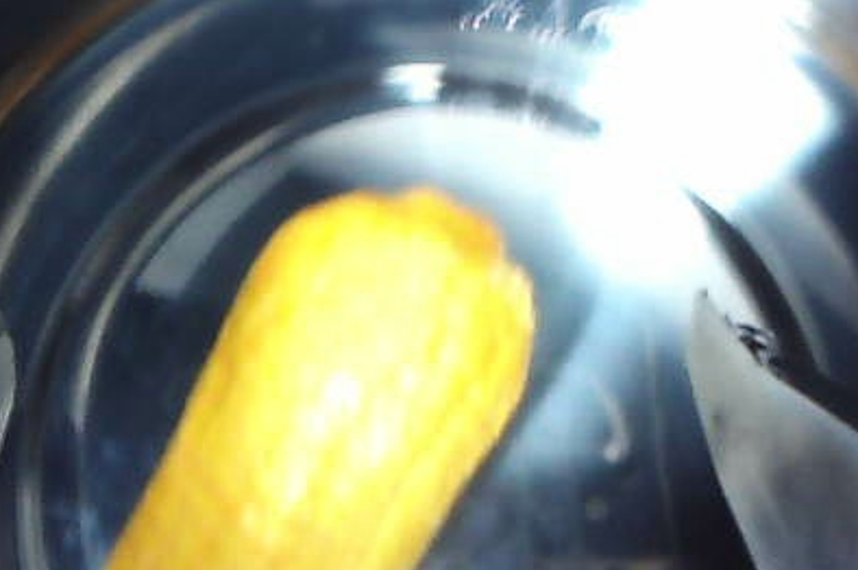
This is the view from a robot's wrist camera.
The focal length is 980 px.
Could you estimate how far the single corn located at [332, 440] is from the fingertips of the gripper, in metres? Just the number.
0.016
